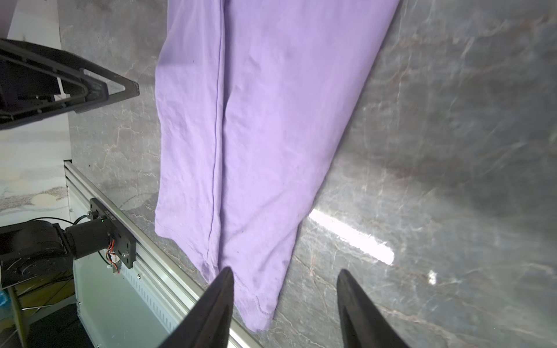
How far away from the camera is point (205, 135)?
23.5 cm

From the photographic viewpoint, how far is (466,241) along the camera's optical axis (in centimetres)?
12.8

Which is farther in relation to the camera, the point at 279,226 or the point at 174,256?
the point at 174,256

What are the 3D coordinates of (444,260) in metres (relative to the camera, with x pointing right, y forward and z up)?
(0.112, 0.136, -0.059)

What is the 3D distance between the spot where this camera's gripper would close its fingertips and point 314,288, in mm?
118

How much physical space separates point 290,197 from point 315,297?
0.314 ft

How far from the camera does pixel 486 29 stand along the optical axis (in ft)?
0.36

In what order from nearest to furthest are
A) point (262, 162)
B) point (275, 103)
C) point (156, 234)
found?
point (275, 103)
point (262, 162)
point (156, 234)

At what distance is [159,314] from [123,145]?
1.007 ft

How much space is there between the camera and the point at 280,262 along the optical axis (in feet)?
0.67

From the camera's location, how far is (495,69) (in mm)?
111

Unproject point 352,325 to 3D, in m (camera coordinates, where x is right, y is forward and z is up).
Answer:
(0.027, 0.075, -0.056)

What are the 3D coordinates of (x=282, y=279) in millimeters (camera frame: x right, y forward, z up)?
(0, 207, -109)

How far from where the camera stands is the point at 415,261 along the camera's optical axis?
0.14m

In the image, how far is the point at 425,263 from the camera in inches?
5.58

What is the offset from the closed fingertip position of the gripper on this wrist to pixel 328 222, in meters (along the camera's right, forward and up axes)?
(0.040, 0.080, 0.007)

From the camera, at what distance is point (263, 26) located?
175 mm

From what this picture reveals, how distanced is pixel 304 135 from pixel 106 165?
0.48 m

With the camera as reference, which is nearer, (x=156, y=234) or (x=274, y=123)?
(x=274, y=123)

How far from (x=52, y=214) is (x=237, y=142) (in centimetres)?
77.1

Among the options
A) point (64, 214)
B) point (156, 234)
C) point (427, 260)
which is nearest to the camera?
point (427, 260)

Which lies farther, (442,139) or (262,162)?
(262,162)

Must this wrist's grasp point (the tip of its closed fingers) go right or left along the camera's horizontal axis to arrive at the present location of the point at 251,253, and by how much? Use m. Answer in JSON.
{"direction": "left", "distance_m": 0.037}

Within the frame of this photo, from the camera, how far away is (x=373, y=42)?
0.450 feet

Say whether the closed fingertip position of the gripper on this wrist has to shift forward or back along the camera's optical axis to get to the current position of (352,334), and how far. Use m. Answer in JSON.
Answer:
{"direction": "back", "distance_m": 0.018}

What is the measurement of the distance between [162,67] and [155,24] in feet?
0.19

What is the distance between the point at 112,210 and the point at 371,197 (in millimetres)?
534
